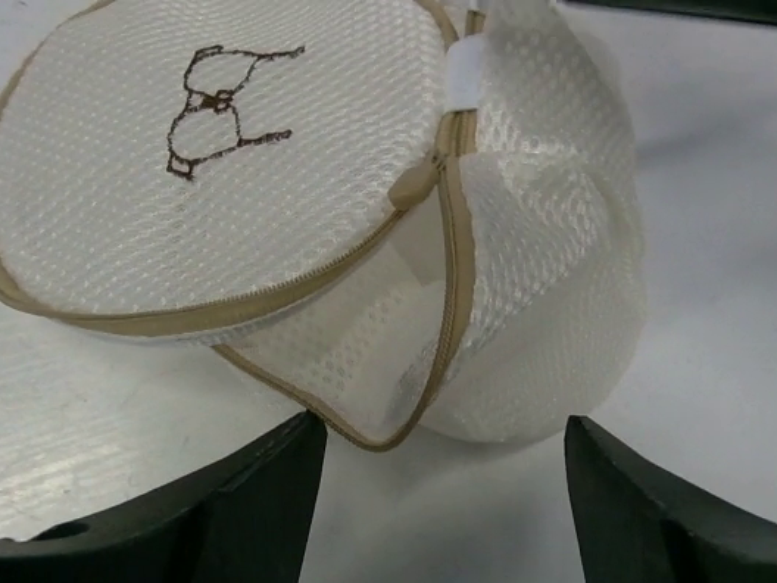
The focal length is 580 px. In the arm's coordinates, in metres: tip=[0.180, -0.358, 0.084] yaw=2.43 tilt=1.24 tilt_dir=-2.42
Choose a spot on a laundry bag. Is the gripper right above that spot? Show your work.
Laundry bag: at (473, 246)
Spot straight below the gripper: (375, 462)
Error right in the picture ~ 0.002 m
Error up in the picture ~ 0.045 m
Picture right, in the arm's axes = (cos(yaw), sin(yaw)) = (cos(2.43), sin(2.43)) = (-0.757, 0.653)
Picture up, in the arm's axes = (-sin(yaw), cos(yaw)) = (-0.653, -0.757)
Move = error right * picture right + error up * picture up = 0.002 * (-0.757, 0.653) + 0.045 * (-0.653, -0.757) = (-0.031, -0.033) m
New position = tip + move = (0.180, -0.358) + (-0.031, -0.033) = (0.149, -0.391) m
Distance to move = sqrt((-0.031)**2 + (-0.033)**2) = 0.045 m
Lined up (within 0.02 m)? 0.045 >= 0.02, so no
